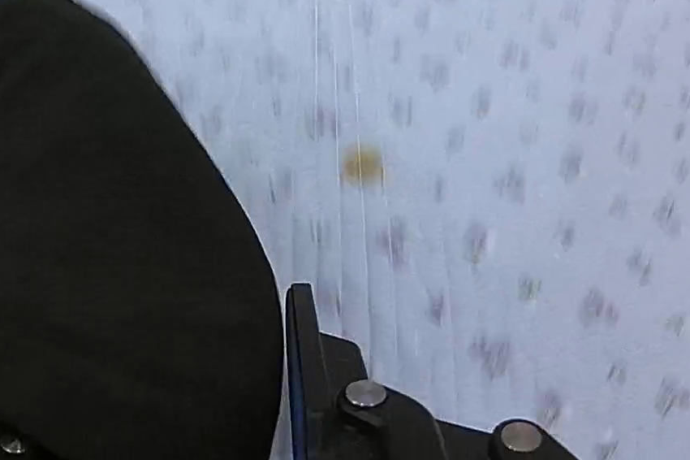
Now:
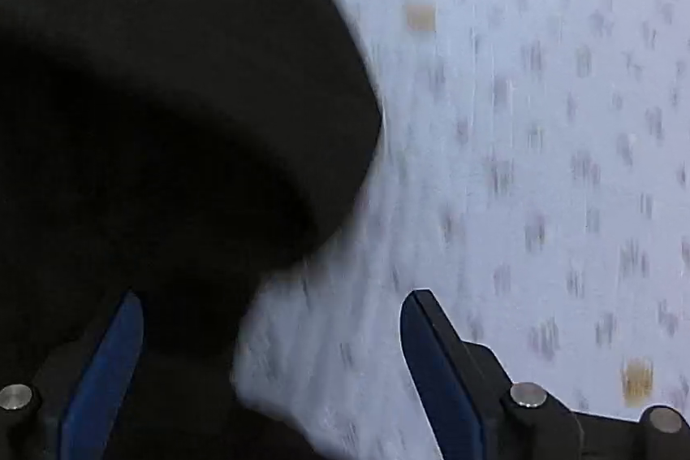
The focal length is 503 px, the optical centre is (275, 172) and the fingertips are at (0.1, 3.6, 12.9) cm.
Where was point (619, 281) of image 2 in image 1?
[660, 431]
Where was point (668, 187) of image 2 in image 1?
out of view
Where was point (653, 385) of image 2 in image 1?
out of view
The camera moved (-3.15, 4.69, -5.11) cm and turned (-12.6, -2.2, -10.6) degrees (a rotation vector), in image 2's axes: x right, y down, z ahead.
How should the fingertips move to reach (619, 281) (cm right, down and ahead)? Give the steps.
Same point in image 1: (660, 431)
Lens distortion: too large to triangulate
Depth ≈ 21.0 cm
Right of the camera ≈ 17.8 cm
Down from the camera ≈ 5.6 cm
Offset = (right, down, depth) - fingertips = (17.8, 5.6, 21.0) - (0.1, 3.6, 12.9) = (17.7, 2.0, 8.1) cm
Would the fingertips close on that exact spot? no
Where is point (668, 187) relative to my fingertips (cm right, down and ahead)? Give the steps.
Same point in image 1: out of view, so can't triangulate
Depth ≈ 22.7 cm
Right of the camera ≈ 23.0 cm
Down from the camera ≈ 0.8 cm
Offset = (right, down, depth) - fingertips = (23.0, 0.8, 22.7) - (0.1, 3.6, 12.9) = (22.9, -2.8, 9.8) cm
Would the fingertips close on that exact spot? no
